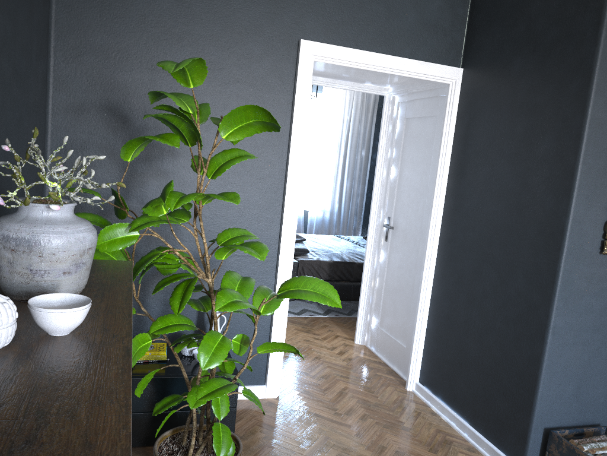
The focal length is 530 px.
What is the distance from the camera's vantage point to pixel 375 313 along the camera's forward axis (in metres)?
4.57

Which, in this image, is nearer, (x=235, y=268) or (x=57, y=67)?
(x=57, y=67)

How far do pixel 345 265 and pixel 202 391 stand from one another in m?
3.68

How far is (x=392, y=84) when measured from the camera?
4.14m

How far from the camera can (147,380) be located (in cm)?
231

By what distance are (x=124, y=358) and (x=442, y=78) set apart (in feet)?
10.1

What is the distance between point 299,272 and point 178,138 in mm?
3577

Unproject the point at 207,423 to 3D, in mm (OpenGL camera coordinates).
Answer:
(-410, -796, -2238)

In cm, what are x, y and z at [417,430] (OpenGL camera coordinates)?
(70, -120, -325)

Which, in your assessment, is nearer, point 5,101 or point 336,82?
point 5,101

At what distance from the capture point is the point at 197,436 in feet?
7.88

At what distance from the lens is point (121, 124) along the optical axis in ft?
9.67

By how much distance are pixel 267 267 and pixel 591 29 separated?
2.17 metres

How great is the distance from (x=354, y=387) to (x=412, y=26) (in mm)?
2485

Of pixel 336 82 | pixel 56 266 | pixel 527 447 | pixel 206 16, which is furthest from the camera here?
pixel 336 82

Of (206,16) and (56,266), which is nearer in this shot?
(56,266)

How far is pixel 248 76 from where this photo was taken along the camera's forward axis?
3.11m

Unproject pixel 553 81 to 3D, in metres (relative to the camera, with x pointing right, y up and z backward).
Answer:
(1.30, 0.81, -2.73)

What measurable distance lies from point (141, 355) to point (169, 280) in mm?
338

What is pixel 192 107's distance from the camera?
7.05 ft

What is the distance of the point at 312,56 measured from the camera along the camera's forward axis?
10.5ft

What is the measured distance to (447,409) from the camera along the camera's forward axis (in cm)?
341

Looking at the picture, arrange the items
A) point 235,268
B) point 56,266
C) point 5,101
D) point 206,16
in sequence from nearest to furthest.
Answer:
point 56,266 < point 5,101 < point 206,16 < point 235,268
